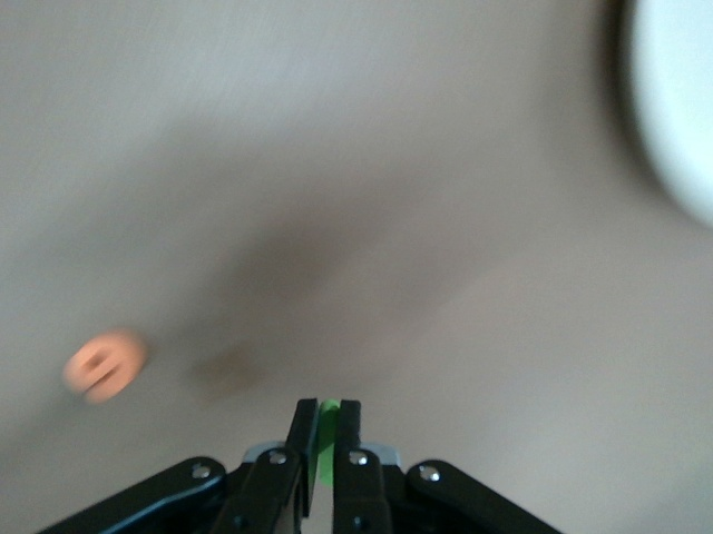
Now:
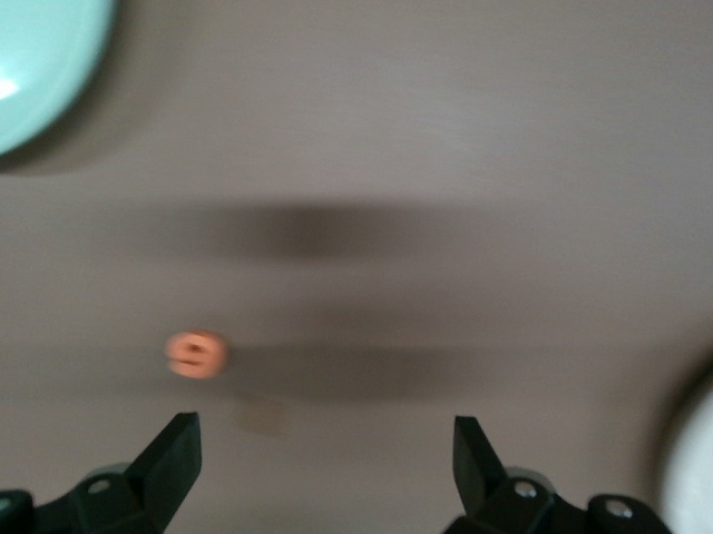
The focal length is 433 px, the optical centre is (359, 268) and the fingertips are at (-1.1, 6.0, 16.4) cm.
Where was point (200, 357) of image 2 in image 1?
[111, 365]
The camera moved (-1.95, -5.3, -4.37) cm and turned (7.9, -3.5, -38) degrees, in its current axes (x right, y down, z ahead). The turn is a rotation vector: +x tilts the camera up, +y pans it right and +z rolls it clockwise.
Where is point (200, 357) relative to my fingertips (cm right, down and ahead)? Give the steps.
Same point in image 1: (111, 365)
Lens distortion: small
Corrected for the turn = (111, 365) rotated by (-7.9, 3.5, 38) degrees = (115, 256)
Disparity in y = 256 - 357 = -101 px
Pixels from centre = 256 - 268 = -12 px
Depth = (focal length · move down - pixels from centre · move ahead) / disparity = (433 · (-5.3) - (-12) · (-4.37)) / (-101) = (-2294.9 - 52.44) / (-101) = -2347.34 / (-101) = 23.2 cm
Right of the camera = (x - centre x) · depth / focal length = (200 - 359) · 23.2 / 433 = -8.5 cm
Down from the camera = (y - centre y) · depth / focal length = (357 - 268) · 23.2 / 433 = 4.8 cm
Offset = (right, down, depth) - fingertips = (-8.5, 4.8, 23.2) - (-1.1, 6.0, 16.4) = (-7.4, -1.2, 6.8) cm
Is that point where the fingertips would close? no
